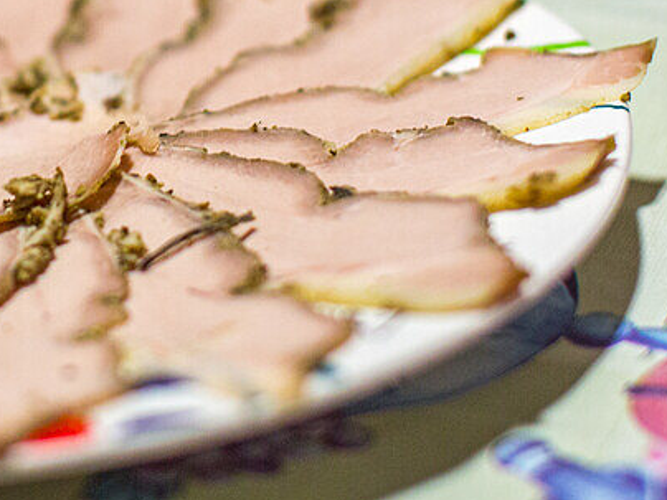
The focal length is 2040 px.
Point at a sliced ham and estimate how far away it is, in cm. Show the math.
Location: (448, 98)
Opposite edges: (164, 131), (644, 73)
Span in the image = √((644 − 164)² + (131 − 73)²) = 483 px
Real span ≈ 9.2 cm
Depth = focal length × real span ÷ span in the image = 2040 × 9.2 ÷ 483 = 38.9 cm
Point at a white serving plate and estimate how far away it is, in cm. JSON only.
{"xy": [108, 424], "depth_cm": 30.8}
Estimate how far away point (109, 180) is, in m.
0.37
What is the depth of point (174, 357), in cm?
32.2
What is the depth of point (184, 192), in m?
0.37
